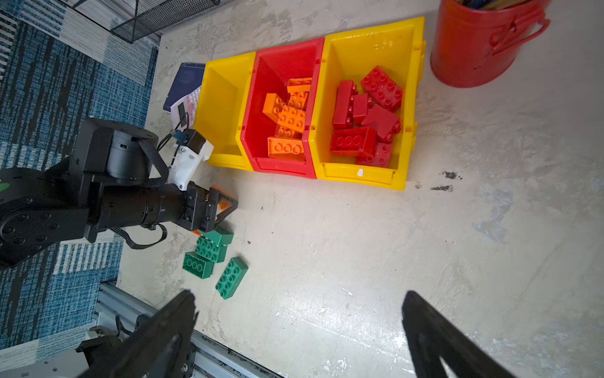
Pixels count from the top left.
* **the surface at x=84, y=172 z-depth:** 22.7 cm
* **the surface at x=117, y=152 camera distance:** 24.1 cm
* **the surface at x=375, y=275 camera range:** 29.5 cm
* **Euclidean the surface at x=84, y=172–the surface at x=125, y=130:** 5.9 cm
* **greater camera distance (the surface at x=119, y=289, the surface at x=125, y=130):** The surface at x=119, y=289
